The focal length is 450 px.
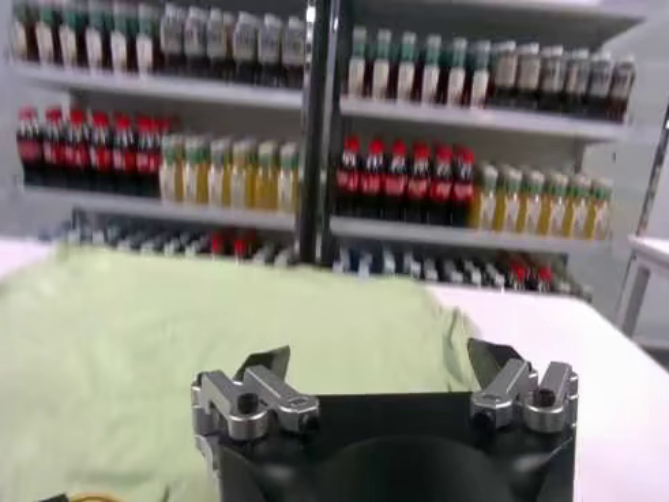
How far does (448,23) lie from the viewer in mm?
1161

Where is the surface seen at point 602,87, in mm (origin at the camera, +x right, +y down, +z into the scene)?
(634, -385, 1017)

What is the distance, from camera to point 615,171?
1303 mm

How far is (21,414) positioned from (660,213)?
2243 millimetres

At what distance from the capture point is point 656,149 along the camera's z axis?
1182 mm

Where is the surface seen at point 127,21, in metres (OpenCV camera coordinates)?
(-0.461, -0.514, 1.051)

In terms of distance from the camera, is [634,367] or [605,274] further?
[605,274]

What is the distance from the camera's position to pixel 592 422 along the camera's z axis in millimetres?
305

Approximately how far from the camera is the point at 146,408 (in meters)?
0.28

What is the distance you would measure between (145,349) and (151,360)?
0.01 m

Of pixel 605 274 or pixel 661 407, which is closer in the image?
pixel 661 407

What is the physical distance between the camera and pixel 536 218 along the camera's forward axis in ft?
3.42

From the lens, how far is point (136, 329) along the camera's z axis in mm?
357

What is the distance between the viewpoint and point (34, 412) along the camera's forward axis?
0.28 meters

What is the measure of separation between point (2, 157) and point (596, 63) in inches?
69.72

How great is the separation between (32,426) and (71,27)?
3.445 ft

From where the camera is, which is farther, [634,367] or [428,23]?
[428,23]
